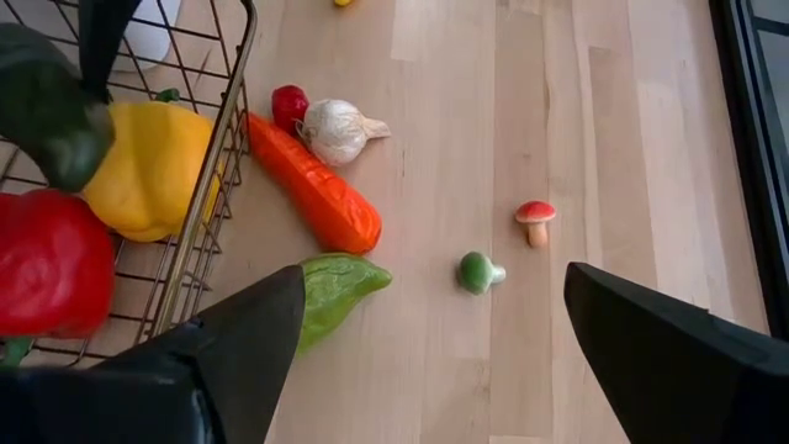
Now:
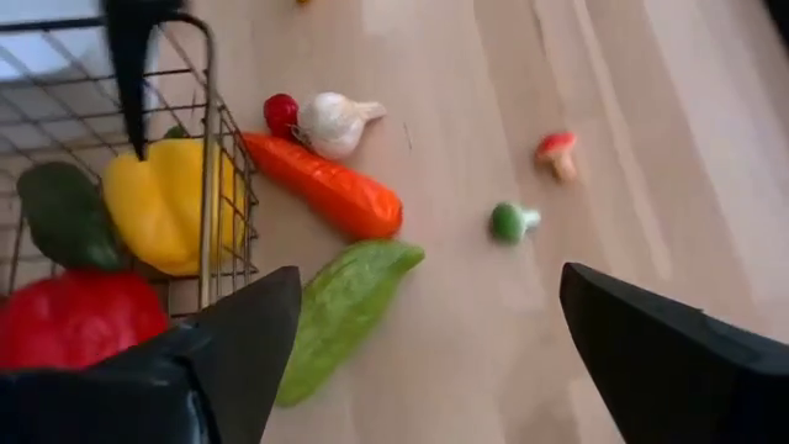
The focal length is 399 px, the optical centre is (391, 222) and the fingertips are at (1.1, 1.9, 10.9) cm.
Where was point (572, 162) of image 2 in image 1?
[546, 232]
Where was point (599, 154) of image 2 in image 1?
[571, 232]
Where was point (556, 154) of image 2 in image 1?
[534, 222]
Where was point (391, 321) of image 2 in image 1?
[341, 336]
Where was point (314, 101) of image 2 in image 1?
[326, 105]
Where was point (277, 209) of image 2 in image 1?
[259, 196]
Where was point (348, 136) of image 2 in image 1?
[349, 147]
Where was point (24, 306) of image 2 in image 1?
out of view
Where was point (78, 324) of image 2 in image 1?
[20, 257]
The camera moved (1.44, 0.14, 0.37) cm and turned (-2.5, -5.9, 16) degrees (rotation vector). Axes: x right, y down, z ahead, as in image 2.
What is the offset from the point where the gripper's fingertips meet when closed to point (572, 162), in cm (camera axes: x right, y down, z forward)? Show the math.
Same point in image 1: (546, 232)
Lens distortion: small
Corrected for the turn = (546, 232) rotated by (2.5, 5.9, -16) degrees = (589, 164)
Parallax in x = 589 - 572 = 17 px
Pixels from centre = 589 - 391 = 198 px
Depth = (focal length * move right - pixels from centre * move ahead) / parallax = (399 * 1.44 - 198 * 0.37) / 17 = (574.56 - 73.26) / 17 = 501.3 / 17 = 29.5 cm
Right of the camera = (x - centre x) * depth / focal length = (572 - 391) * 29.5 / 399 = 13.4 cm
Down from the camera = (y - centre y) * depth / focal length = (162 - 222) * 29.5 / 399 = -4.4 cm
From the fingertips = (right, down, depth) - fingertips = (13.4, -4.4, 29.5) - (1.1, 1.9, 10.9) = (12.3, -6.3, 18.6) cm
Is that point where the fingertips would close? no
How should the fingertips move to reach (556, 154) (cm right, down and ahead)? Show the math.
Same point in image 1: (534, 222)
Lens distortion: small
Corrected for the turn = (534, 222) rotated by (2.5, 5.9, -16) degrees = (574, 157)
Parallax in x = 574 - 556 = 18 px
Pixels from centre = 574 - 391 = 183 px
Depth = (focal length * move right - pixels from centre * move ahead) / parallax = (399 * 1.44 - 183 * 0.37) / 18 = (574.56 - 67.71) / 18 = 506.85 / 18 = 28.2 cm
Right of the camera = (x - centre x) * depth / focal length = (556 - 391) * 28.2 / 399 = 11.7 cm
Down from the camera = (y - centre y) * depth / focal length = (154 - 222) * 28.2 / 399 = -4.8 cm
From the fingertips = (right, down, depth) - fingertips = (11.7, -4.8, 28.2) - (1.1, 1.9, 10.9) = (10.6, -6.7, 17.3) cm
Is that point where the fingertips would close? no
